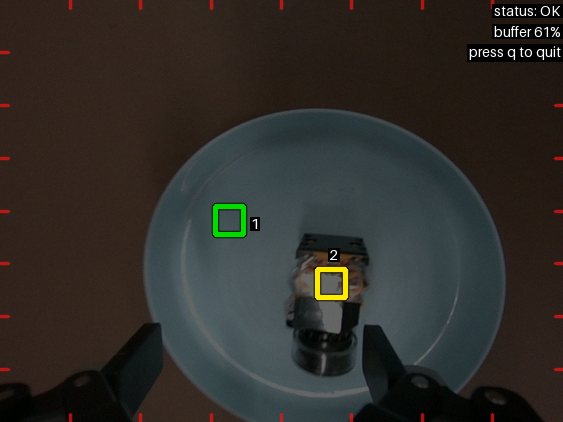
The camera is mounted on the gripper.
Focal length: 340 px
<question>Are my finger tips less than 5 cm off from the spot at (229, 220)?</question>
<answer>No</answer>
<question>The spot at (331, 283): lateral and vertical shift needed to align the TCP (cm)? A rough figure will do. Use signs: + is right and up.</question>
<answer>[+3, +3]</answer>
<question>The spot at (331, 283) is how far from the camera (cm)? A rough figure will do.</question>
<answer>16</answer>
